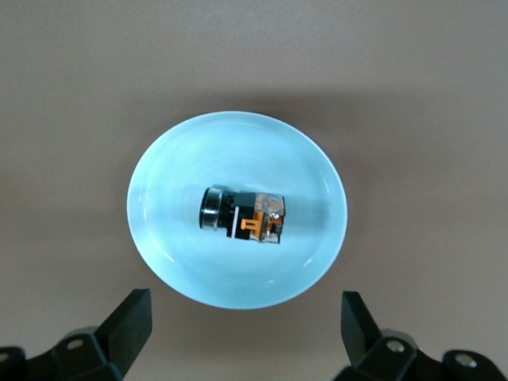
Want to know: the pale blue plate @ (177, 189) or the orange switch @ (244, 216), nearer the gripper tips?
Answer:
The orange switch.
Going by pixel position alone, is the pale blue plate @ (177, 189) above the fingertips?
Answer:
Yes.
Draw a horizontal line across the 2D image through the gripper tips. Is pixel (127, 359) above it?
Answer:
No.
